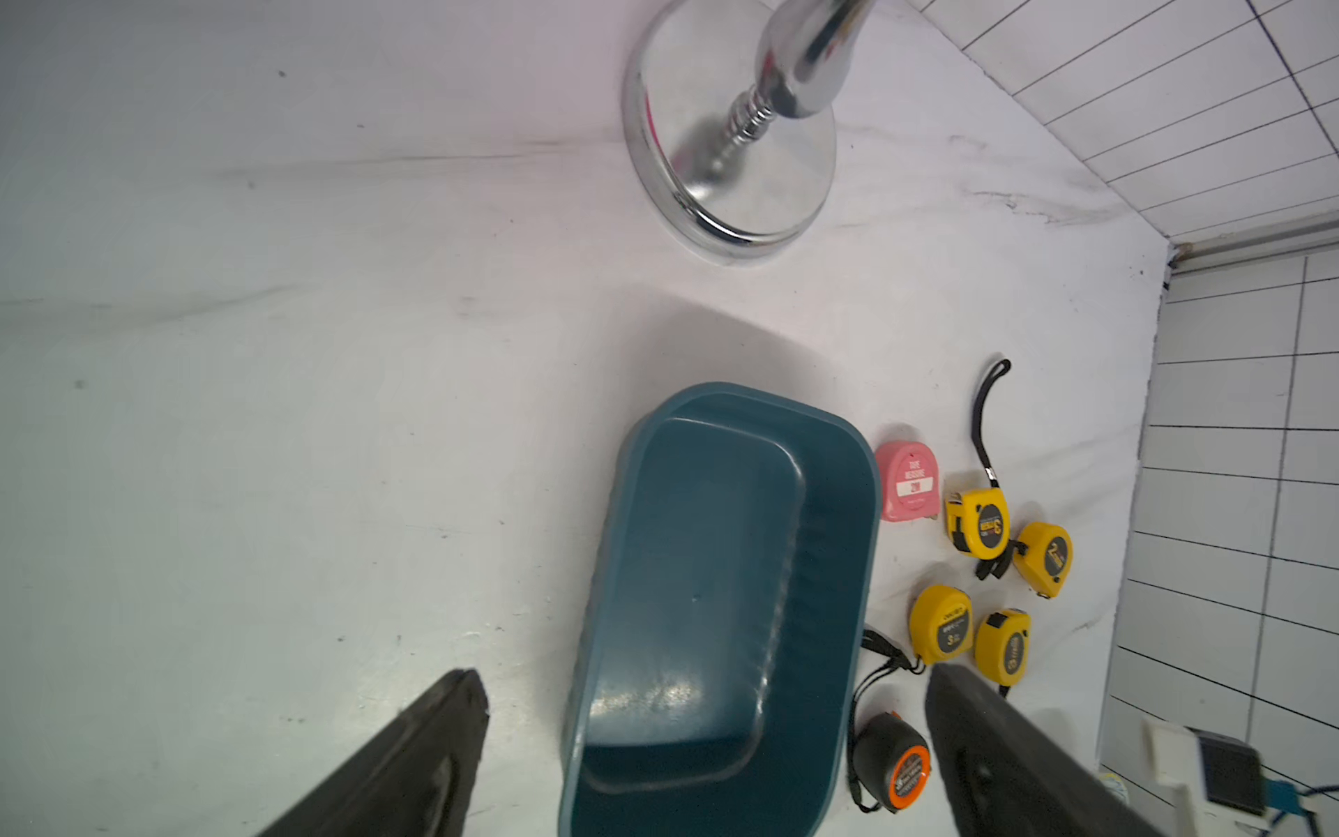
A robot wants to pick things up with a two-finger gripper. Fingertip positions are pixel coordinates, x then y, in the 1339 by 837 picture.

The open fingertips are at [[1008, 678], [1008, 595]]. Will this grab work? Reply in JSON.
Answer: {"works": true}

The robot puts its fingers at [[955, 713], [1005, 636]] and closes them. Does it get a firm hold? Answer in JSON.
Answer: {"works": false, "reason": "finger_hits_object"}

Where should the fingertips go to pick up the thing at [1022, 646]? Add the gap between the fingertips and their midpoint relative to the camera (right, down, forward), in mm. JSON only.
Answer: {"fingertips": [[981, 686], [1006, 593]], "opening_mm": 84, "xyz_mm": [290, 194, 442]}

